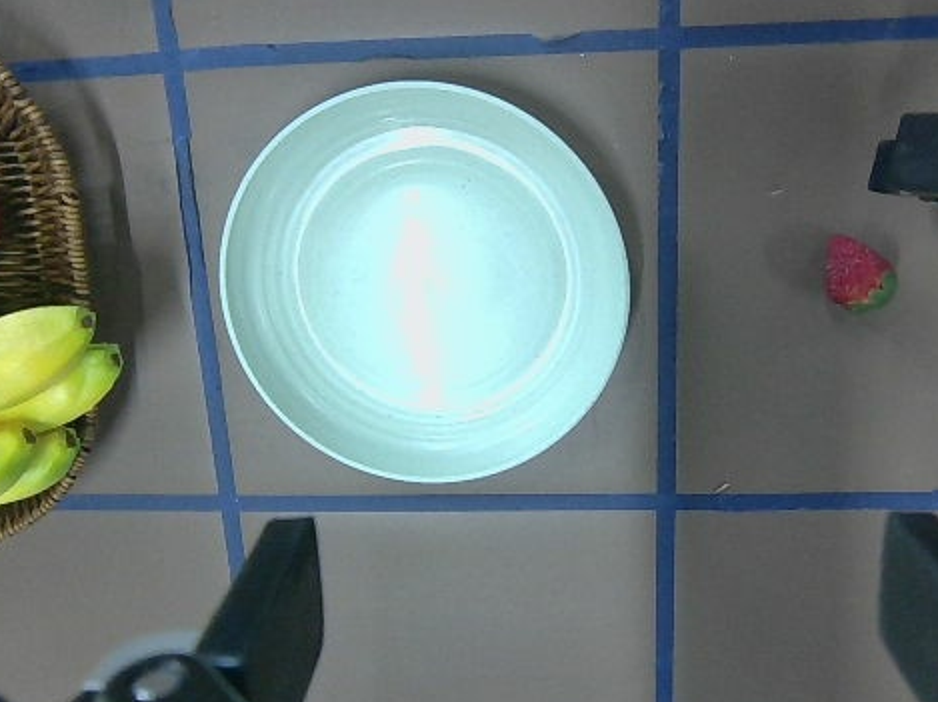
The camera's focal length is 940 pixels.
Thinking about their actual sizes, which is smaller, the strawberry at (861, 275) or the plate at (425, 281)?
strawberry
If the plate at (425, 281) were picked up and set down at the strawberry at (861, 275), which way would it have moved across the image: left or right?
right
